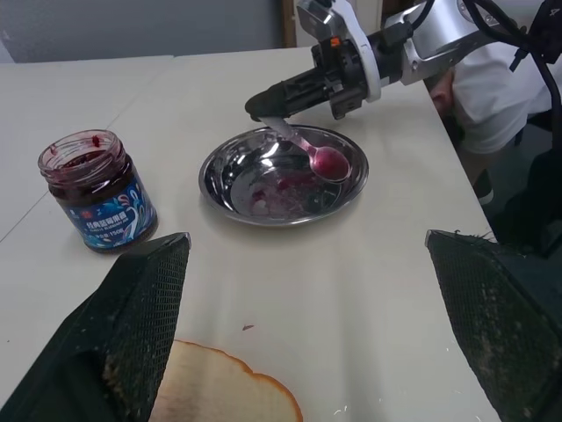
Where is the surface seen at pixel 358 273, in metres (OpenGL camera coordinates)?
(0.052, -0.041, -0.233)

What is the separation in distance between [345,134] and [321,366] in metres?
0.242

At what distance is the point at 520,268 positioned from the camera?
67mm

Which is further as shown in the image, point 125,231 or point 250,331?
point 125,231

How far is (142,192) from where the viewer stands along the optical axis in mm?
260

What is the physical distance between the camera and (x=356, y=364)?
18.8 centimetres

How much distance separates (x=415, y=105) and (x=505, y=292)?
0.377m

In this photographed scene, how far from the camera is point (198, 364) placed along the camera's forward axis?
18.2 centimetres

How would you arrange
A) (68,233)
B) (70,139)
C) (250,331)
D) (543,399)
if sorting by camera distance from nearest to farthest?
(543,399) < (250,331) < (70,139) < (68,233)

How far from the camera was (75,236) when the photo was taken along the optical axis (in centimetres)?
28.3

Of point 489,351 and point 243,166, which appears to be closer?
point 489,351

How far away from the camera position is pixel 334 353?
0.193 meters

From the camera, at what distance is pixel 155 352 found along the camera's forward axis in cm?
7.3

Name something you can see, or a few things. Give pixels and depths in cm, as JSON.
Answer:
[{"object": "spoon", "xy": [309, 152], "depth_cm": 32.2}]

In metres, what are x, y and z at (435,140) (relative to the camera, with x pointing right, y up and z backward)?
(0.152, 0.071, -0.338)

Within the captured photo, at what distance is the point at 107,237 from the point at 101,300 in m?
0.207

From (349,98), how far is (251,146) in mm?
98

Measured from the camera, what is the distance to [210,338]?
20.6 centimetres
